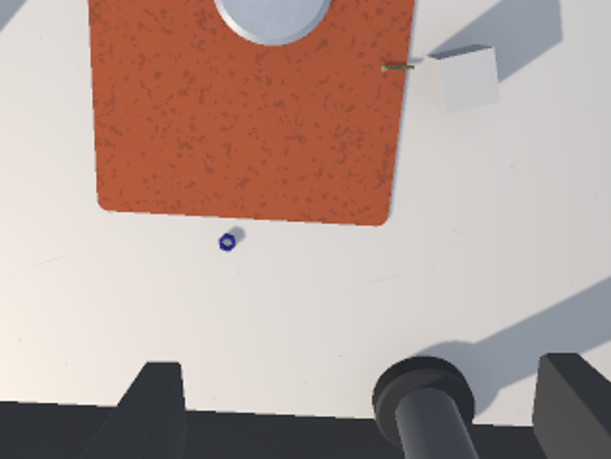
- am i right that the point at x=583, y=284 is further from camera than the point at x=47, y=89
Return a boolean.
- True
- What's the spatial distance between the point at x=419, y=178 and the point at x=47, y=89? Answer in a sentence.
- The distance from the point at x=419, y=178 to the point at x=47, y=89 is 11.9 inches.
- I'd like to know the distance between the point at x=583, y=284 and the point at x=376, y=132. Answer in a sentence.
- The actual distance between the point at x=583, y=284 and the point at x=376, y=132 is close to 9.0 inches.
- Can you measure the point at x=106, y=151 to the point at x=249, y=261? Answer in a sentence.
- A straight line from the point at x=106, y=151 to the point at x=249, y=261 would be 5.8 inches long.
